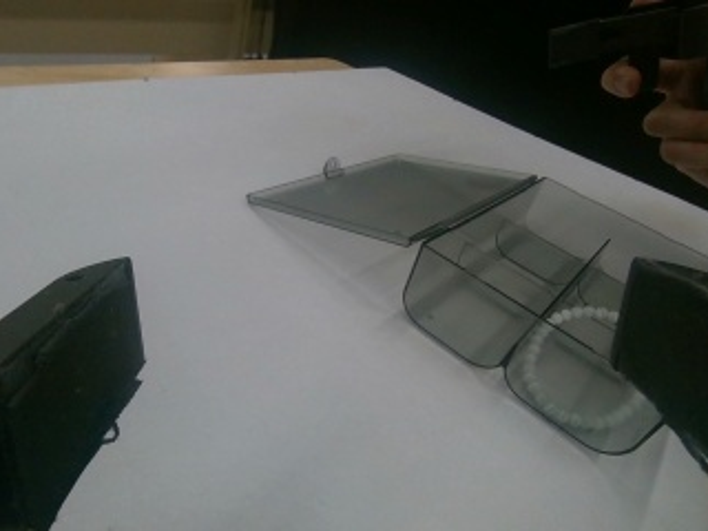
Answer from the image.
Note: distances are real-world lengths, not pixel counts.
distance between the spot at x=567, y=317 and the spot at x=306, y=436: 15.7 centimeters
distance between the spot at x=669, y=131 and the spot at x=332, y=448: 30.8 centimeters
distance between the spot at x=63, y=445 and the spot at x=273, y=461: 11.9 centimeters
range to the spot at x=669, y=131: 33.1 centimeters
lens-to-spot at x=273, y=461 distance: 17.1 centimeters
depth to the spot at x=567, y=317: 26.2 centimeters
